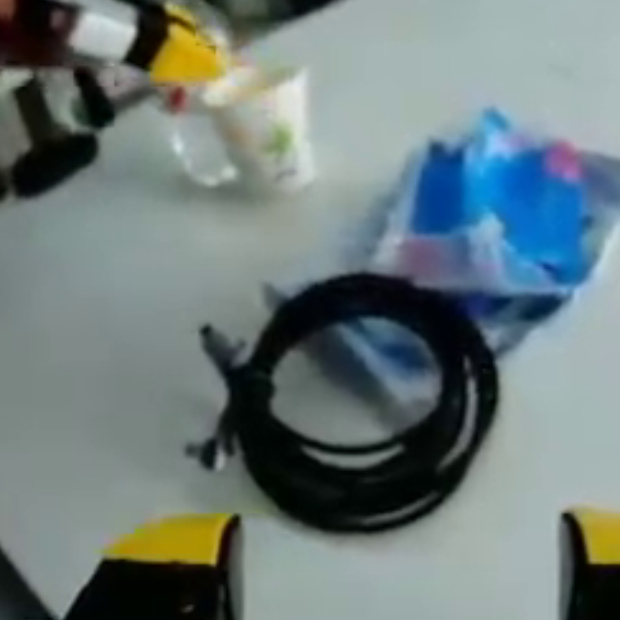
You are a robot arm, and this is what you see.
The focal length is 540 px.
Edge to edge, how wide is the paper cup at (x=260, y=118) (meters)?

0.057 meters

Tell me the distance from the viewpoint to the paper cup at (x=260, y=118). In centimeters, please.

32.5 centimeters

